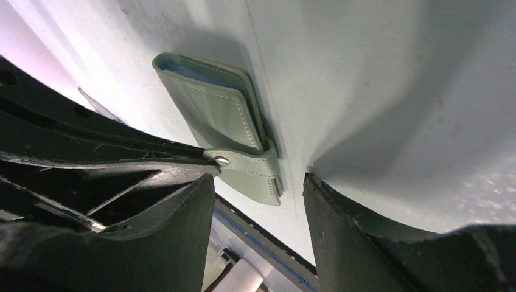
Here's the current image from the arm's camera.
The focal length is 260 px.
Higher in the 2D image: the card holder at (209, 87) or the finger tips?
In the 2D image, the card holder at (209, 87) appears higher than the finger tips.
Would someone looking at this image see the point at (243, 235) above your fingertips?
No.
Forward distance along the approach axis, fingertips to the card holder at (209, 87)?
Around 1.9 centimeters to go.
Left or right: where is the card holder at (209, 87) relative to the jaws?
The card holder at (209, 87)? left.
